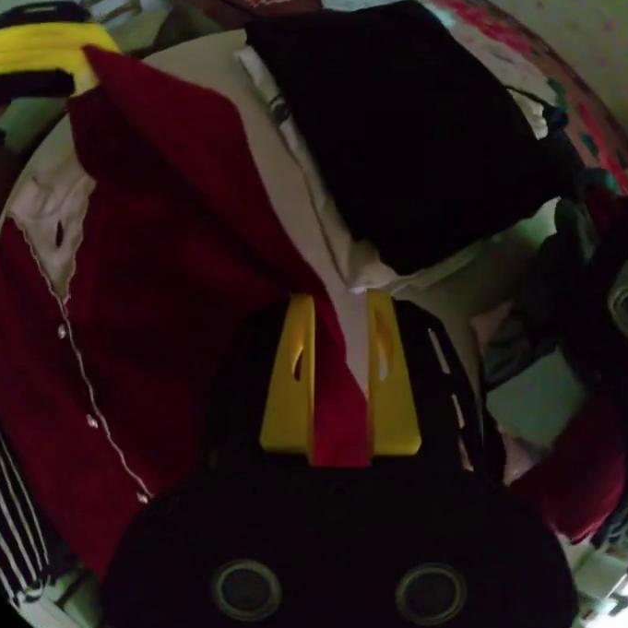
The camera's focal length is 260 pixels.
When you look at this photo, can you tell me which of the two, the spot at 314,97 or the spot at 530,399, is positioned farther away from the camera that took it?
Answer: The spot at 314,97
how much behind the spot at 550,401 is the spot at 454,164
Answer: 0.086m
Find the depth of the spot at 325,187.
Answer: 0.318m
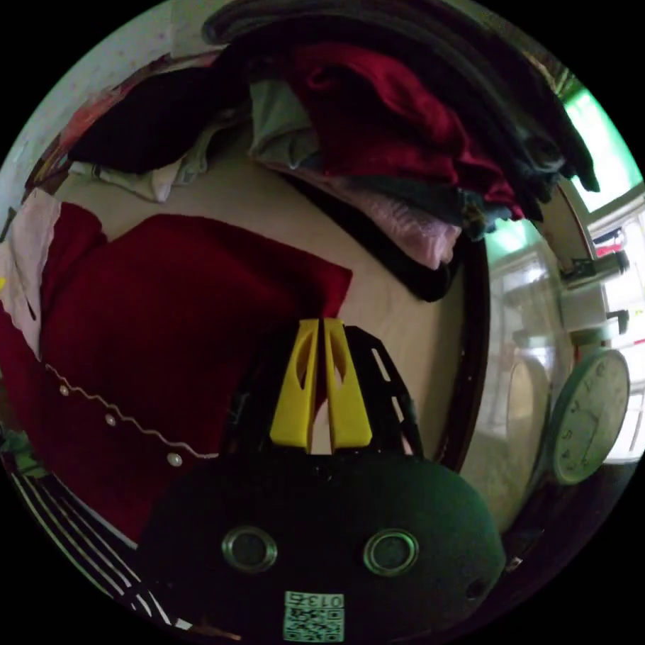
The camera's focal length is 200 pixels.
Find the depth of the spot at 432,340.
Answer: 0.294m
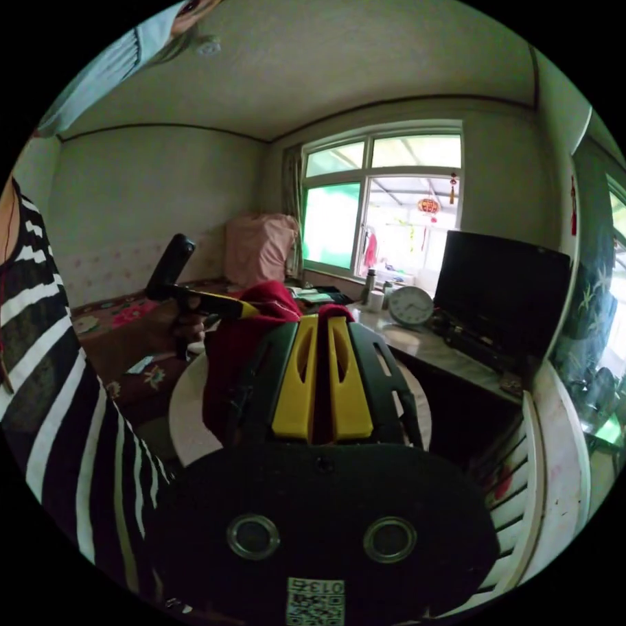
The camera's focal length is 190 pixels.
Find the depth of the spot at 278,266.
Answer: 2.696m
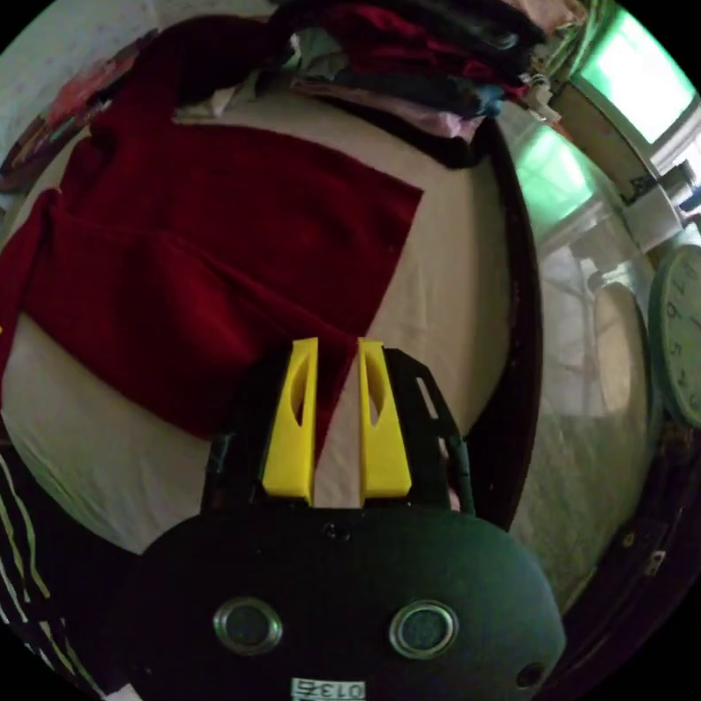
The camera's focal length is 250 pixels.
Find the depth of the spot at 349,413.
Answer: 0.264m
